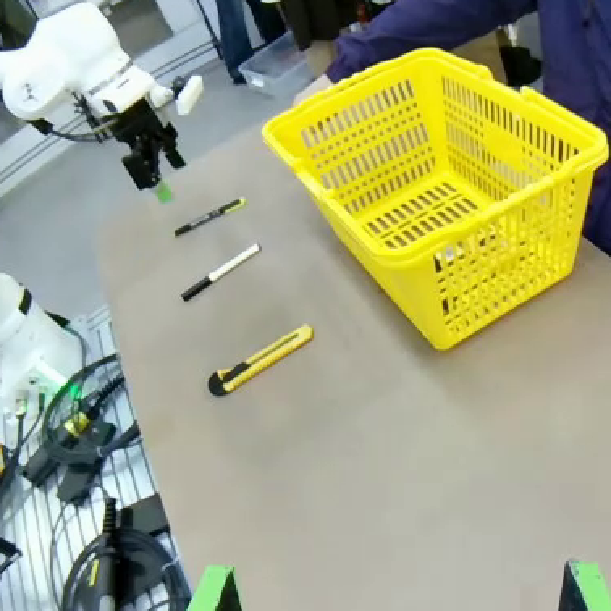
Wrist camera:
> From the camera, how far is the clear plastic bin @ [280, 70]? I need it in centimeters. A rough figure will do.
I'd say 304 centimetres.
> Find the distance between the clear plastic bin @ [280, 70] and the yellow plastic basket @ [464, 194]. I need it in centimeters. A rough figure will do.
It's about 288 centimetres.
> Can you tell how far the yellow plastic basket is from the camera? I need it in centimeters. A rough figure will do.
The camera is 78 centimetres from the yellow plastic basket.
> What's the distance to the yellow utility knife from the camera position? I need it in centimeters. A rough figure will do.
About 69 centimetres.
